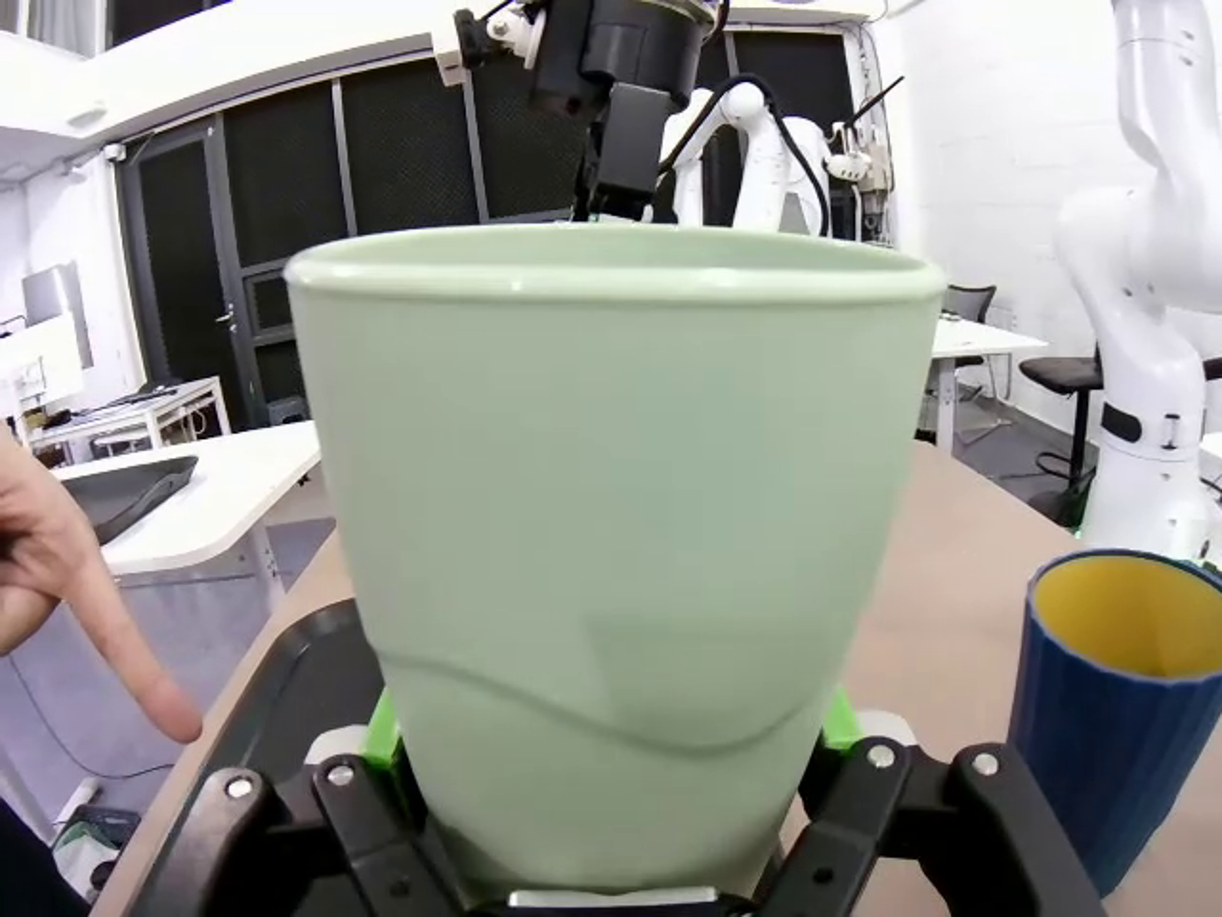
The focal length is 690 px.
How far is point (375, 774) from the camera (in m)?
0.098
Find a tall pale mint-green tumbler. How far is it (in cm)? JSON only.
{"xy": [617, 447], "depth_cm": 5.9}
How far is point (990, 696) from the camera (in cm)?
29.8
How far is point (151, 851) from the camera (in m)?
0.244
